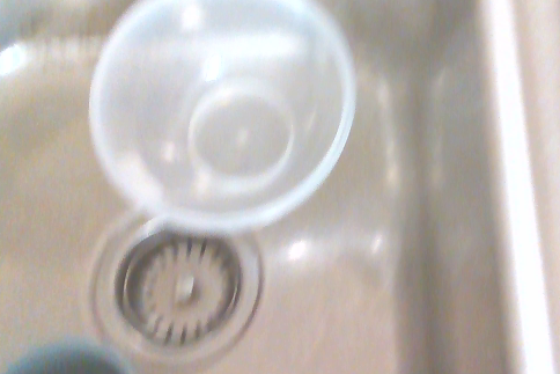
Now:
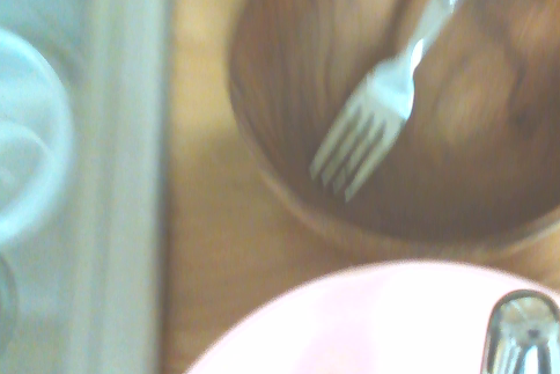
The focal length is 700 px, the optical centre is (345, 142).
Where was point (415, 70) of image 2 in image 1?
out of view
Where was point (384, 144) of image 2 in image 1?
out of view
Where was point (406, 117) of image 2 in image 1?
out of view
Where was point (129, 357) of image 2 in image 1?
out of view
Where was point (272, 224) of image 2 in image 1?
out of view
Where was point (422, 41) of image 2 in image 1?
out of view
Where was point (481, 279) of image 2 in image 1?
out of view
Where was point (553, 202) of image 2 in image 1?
out of view
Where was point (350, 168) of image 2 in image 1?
out of view
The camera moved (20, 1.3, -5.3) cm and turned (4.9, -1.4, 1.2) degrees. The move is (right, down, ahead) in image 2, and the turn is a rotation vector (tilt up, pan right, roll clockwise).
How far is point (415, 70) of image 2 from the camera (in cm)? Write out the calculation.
In image 1: out of view, so can't triangulate
Depth ~ 35.5 cm
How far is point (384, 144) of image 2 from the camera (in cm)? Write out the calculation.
In image 1: out of view, so can't triangulate
Depth ~ 33.9 cm
